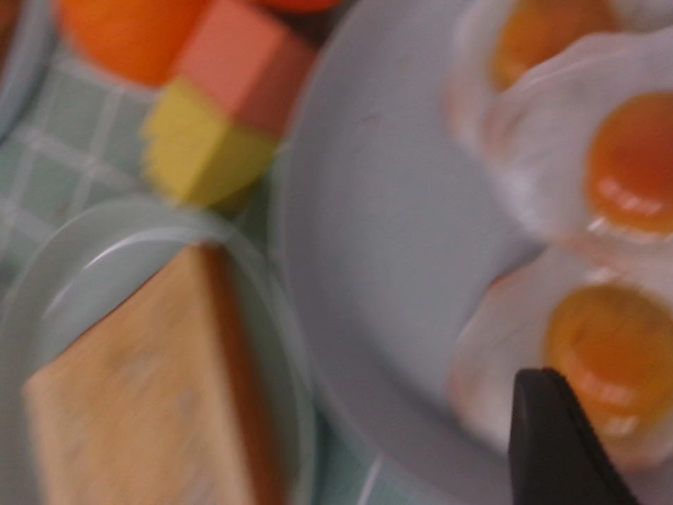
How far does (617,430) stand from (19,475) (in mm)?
280

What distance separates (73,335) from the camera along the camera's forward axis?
0.312 meters

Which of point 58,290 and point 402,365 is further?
point 58,290

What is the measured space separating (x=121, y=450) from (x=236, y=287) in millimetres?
75

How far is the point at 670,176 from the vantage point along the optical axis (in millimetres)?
163

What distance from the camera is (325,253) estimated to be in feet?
0.783

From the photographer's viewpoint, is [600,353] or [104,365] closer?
[600,353]

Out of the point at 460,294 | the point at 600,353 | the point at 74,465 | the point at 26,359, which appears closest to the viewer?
the point at 600,353

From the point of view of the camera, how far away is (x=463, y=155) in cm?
21.8

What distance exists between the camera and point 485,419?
7.76 inches

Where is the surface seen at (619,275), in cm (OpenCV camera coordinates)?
(8.0, 0.7, 17.6)

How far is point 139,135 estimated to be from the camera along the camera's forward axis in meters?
0.310

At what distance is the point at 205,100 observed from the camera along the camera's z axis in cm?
23.9

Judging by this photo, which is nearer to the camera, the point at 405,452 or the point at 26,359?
the point at 405,452

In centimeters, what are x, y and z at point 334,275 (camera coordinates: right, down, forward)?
(-0.1, 0.8, 23.6)

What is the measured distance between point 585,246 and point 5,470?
11.38 inches

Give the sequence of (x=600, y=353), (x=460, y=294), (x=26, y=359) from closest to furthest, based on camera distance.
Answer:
1. (x=600, y=353)
2. (x=460, y=294)
3. (x=26, y=359)

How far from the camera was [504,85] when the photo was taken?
20.3 centimetres

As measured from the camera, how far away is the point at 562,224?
0.598 ft

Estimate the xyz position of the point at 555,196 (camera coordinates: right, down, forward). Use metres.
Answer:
(0.063, -0.016, 0.182)

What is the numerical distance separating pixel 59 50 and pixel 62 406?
188 millimetres

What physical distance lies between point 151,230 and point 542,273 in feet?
0.556

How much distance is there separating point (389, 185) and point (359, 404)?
79mm
